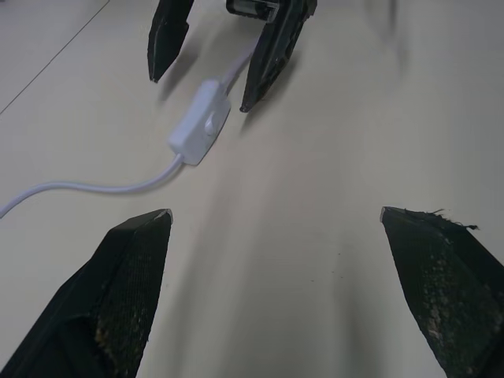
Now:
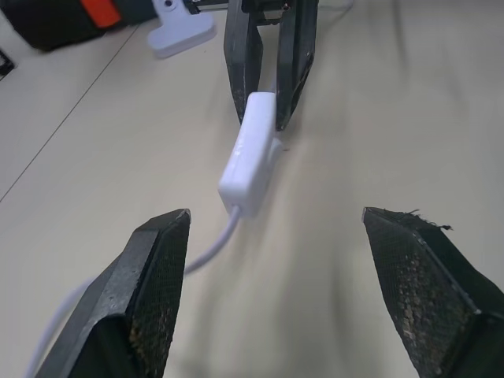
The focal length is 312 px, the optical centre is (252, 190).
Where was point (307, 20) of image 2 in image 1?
moved
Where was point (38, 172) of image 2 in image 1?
[26, 101]
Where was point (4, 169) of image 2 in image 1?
out of view
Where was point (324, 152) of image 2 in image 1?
[296, 103]
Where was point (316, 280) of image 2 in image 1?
[271, 211]
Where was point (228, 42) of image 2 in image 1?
moved
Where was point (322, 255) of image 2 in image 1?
[279, 191]
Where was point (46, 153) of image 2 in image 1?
[35, 84]
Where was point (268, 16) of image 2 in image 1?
moved
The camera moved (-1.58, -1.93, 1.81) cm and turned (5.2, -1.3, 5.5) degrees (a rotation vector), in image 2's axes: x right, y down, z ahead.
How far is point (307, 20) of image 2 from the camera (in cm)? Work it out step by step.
Same point in image 1: it moved, so can't triangulate
Estimated depth ≈ 15.3 cm
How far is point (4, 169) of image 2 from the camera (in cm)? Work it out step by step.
Same point in image 1: out of view, so can't triangulate
Estimated depth ≈ 28.5 cm
